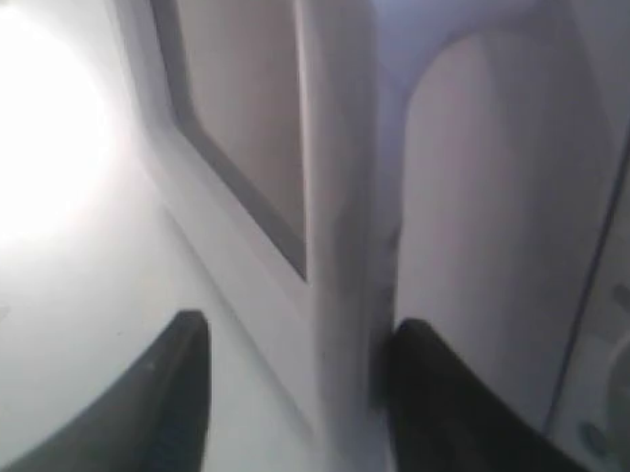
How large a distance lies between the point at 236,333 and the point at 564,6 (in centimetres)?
27.9

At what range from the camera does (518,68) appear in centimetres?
8.7

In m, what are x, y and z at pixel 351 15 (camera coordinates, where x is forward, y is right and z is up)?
(0.079, 0.004, 0.026)

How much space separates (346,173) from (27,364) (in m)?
0.29

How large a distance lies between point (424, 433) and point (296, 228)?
7.25 inches

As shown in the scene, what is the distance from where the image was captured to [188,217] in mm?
362

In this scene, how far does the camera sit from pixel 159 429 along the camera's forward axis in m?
0.08

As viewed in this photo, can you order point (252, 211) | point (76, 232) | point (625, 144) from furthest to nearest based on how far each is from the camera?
1. point (76, 232)
2. point (252, 211)
3. point (625, 144)

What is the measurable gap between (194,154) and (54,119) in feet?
0.83

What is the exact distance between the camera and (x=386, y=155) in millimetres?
91

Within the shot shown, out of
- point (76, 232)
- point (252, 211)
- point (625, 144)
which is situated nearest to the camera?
point (625, 144)

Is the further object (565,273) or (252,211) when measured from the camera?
(252,211)

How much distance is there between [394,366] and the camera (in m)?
0.11

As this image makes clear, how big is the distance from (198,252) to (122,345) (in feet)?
0.20

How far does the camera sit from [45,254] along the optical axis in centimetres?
40.1

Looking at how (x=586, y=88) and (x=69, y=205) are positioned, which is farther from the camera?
(x=69, y=205)

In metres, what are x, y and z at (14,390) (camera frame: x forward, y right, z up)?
(0.319, -0.142, -0.073)

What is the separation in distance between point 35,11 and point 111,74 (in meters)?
0.25

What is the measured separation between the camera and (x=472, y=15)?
83mm

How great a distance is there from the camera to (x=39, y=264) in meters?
0.39

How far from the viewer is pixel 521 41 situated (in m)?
0.09

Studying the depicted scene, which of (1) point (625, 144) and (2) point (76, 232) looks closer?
(1) point (625, 144)

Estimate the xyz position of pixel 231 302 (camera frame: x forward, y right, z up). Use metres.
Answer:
(0.335, -0.042, -0.033)
